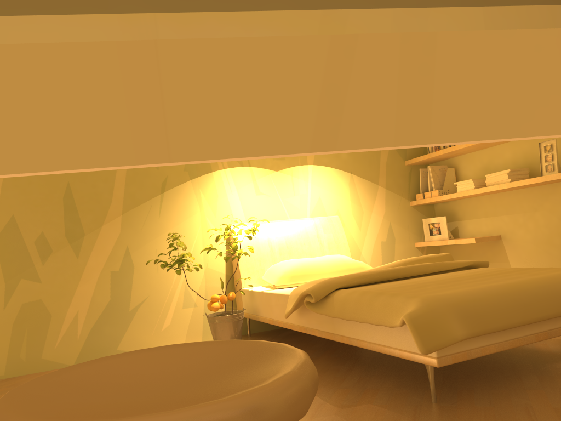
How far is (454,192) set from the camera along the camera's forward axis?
177 inches

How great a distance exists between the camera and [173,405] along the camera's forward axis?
466mm

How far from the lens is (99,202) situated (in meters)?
3.56

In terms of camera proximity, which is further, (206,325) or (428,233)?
(428,233)

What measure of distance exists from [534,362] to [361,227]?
2268 mm

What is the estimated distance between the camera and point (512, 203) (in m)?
4.03

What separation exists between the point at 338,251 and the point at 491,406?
2.37 metres

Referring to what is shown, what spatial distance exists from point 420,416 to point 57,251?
105 inches

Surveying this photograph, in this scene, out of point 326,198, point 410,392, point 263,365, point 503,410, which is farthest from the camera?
point 326,198

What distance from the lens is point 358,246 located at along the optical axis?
4.43 m

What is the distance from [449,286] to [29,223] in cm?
277

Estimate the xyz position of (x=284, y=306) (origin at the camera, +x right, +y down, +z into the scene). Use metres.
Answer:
(0.02, 0.59, 3.01)

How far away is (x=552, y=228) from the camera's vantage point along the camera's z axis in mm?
3713

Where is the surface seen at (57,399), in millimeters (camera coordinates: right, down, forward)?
(-235, 200, 513)

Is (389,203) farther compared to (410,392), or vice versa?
(389,203)

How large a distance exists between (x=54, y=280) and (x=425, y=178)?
3.33 m

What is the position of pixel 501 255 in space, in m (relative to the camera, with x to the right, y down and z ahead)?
(1.89, 0.38, 4.16)

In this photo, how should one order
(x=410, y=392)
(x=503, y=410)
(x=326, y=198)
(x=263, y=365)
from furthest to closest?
(x=326, y=198) > (x=410, y=392) > (x=503, y=410) > (x=263, y=365)

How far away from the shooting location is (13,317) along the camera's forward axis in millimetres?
3252

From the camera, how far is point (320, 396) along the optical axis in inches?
84.7

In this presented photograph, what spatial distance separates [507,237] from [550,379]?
88.0 inches

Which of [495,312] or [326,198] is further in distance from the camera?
[326,198]

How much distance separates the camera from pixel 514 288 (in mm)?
1970
